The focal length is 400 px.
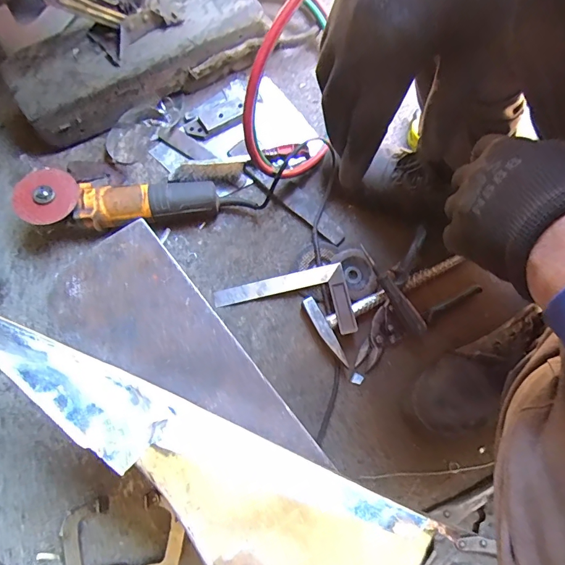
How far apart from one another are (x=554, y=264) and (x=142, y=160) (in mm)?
664

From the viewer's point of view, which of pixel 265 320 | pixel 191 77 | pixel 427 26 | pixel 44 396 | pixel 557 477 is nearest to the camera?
pixel 427 26

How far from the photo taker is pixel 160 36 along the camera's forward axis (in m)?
0.674

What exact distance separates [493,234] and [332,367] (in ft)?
1.290

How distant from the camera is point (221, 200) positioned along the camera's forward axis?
677 millimetres

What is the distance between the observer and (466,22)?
0.213 metres

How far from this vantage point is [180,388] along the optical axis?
0.358m

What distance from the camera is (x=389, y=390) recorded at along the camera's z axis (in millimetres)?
608

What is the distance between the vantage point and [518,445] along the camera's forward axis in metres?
0.271

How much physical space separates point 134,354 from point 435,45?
0.330m

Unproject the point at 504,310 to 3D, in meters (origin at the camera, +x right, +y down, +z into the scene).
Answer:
(0.370, 0.048, 0.652)

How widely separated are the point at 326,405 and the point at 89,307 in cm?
36.5

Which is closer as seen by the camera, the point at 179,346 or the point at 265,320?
the point at 179,346

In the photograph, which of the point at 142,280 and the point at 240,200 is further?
the point at 240,200

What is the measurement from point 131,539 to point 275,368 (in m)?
0.305

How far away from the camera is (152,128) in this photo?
70.5 cm

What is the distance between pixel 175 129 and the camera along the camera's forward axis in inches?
28.47

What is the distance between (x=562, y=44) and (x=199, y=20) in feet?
1.888

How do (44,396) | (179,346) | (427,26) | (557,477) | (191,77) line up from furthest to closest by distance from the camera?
(191,77) → (179,346) → (44,396) → (557,477) → (427,26)

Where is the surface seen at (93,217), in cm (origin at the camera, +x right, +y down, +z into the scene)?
(-28.2, -9.6, 61.1)

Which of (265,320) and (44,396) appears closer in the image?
(44,396)

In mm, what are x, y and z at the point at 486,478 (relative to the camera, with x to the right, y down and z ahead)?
(298, 286, 565)

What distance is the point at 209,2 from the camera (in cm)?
70.7
